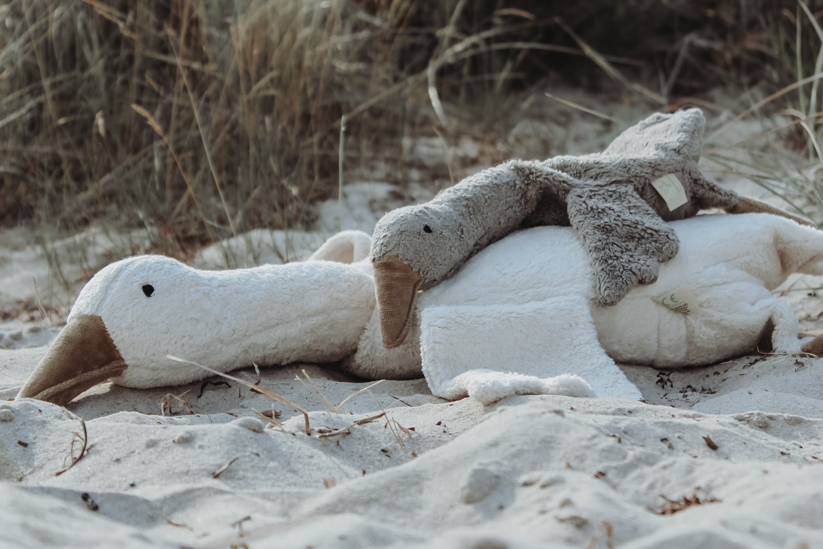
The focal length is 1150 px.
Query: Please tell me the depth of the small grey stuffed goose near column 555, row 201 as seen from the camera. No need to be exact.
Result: Depth: 88 cm.
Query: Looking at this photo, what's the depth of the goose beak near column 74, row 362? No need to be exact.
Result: Roughly 78 cm.
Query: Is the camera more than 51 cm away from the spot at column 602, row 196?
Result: Yes.
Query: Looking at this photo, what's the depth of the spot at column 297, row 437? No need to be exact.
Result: It's 69 cm away.
